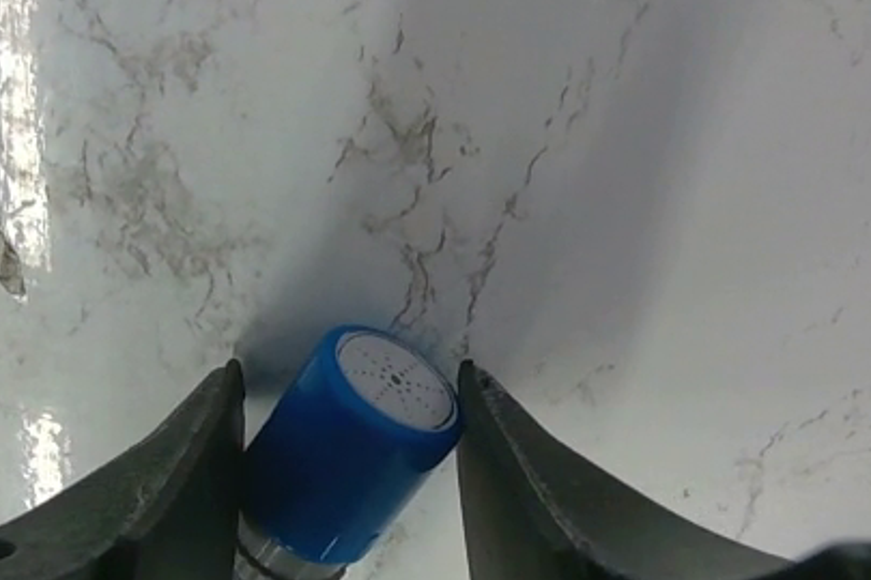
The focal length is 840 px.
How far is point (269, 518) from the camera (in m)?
0.13
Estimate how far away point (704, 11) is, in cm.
11.7
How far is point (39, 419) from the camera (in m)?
0.16
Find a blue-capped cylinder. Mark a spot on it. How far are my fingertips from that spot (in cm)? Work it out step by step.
Where the fingertips would meet: pixel (350, 389), depth ≈ 14.9 cm
Blue-capped cylinder: pixel (368, 419), depth ≈ 12.4 cm
Ahead = object depth − fingertip depth = 12.4 − 14.9 = -2.5 cm
Right of the fingertips ≈ 0.3 cm
Down from the fingertips ≈ 0.1 cm
Total distance = √(ahead² + right² + down²) = √((-2.5)² + 0.3² + 0.1²) = 2.5 cm
